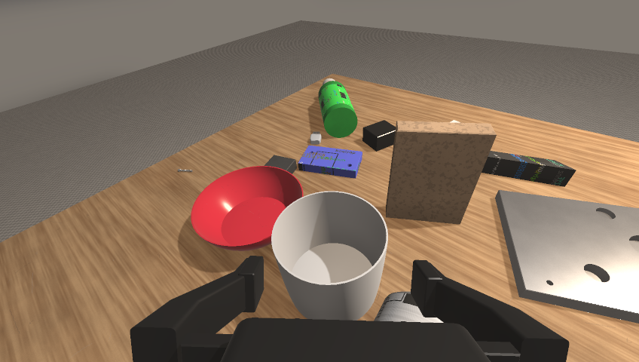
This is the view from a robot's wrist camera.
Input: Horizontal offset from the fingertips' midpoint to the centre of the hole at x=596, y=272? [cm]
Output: 23.7 centimeters.
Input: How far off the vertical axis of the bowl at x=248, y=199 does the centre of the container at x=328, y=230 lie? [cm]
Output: 12.0 centimeters.
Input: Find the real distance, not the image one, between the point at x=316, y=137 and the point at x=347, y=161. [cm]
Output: 8.8 centimeters.
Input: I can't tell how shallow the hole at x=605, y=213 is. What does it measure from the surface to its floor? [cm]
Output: 0.5 centimeters.
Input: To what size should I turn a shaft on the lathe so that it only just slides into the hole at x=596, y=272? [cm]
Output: 1.8 centimeters.
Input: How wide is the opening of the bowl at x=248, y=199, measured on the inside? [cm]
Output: 12.3 centimeters.
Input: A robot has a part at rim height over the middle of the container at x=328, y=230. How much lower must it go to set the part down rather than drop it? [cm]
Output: 7.5 centimeters.
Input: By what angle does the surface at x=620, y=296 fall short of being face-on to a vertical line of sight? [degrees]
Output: 0°.
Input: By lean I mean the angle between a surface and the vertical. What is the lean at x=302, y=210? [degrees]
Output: 0°.
